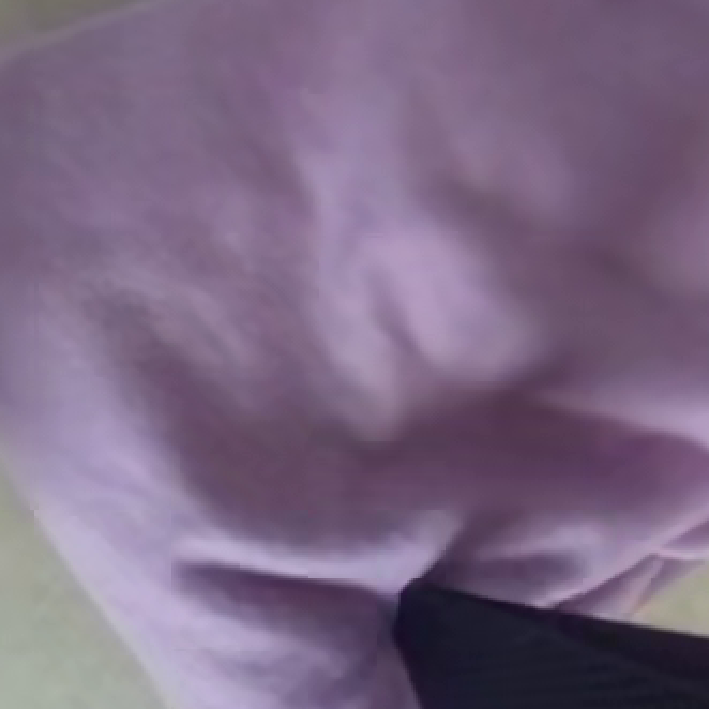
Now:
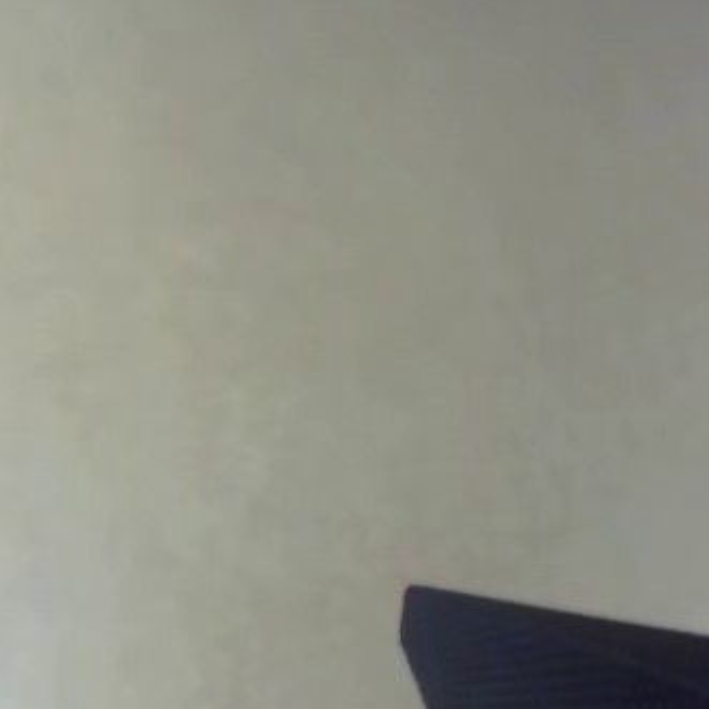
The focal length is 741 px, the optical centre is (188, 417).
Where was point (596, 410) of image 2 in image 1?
hidden
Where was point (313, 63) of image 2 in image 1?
out of view
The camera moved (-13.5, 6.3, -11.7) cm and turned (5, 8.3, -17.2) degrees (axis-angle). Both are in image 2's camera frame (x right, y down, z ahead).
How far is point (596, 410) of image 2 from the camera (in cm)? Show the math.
Same point in image 1: hidden, so can't triangulate
Estimated depth ≈ 25.2 cm
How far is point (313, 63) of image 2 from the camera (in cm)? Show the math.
Same point in image 1: out of view, so can't triangulate
Estimated depth ≈ 23.3 cm
